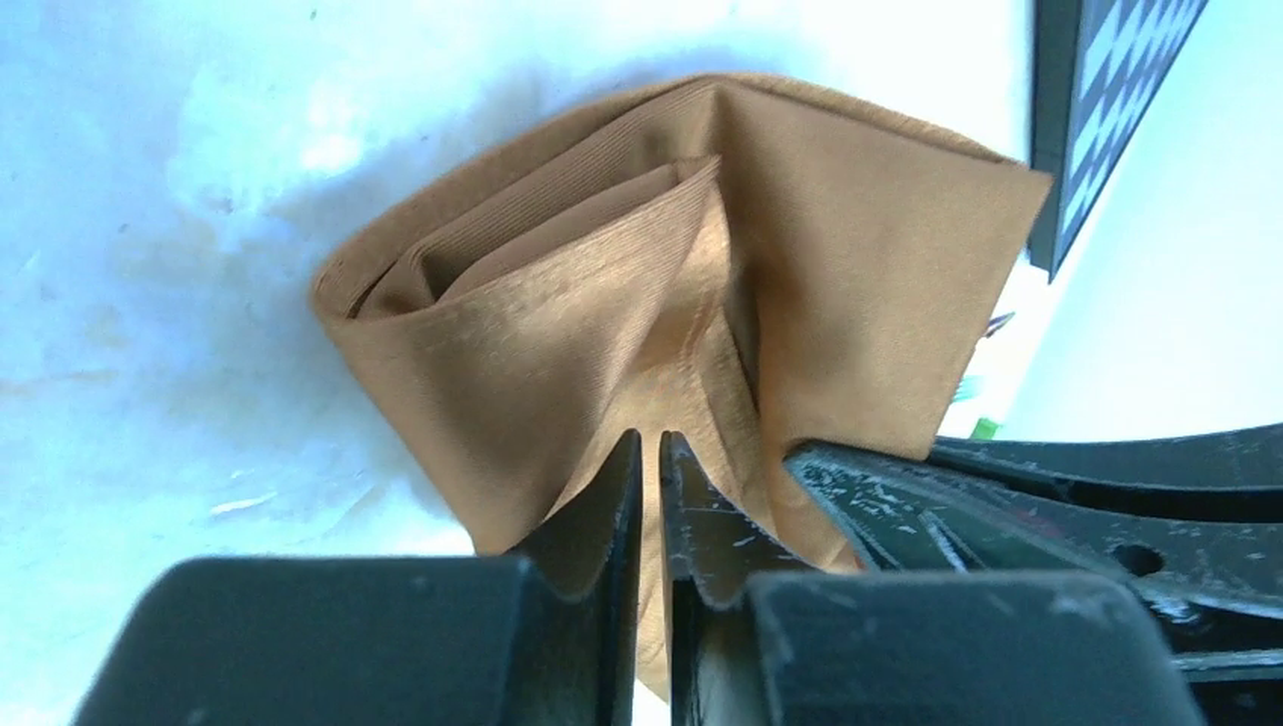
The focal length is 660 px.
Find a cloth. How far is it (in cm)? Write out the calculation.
Pixel: (710, 265)
Endpoints: (448, 504), (987, 150)
Span in the image = sqrt((987 - 448)^2 + (504 - 150)^2) = 645 px
Real span: about 13.2 cm
Depth = focal length * real span / span in the image = 660 * 13.2 / 645 = 13.5 cm
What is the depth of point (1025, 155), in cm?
37.2
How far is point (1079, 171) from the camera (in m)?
0.403
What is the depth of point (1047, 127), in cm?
34.8
